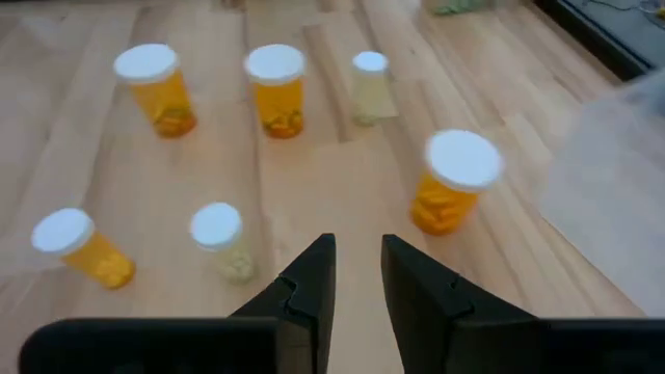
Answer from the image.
nearer the camera, point (x=396, y=351) or point (x=308, y=178)	point (x=396, y=351)
camera proximity point (x=398, y=356) vs point (x=131, y=58)	point (x=398, y=356)
depth of point (x=344, y=276)	22.7cm
camera range to point (x=502, y=159)	29.0cm
point (x=379, y=132) distance from lens	30.9cm
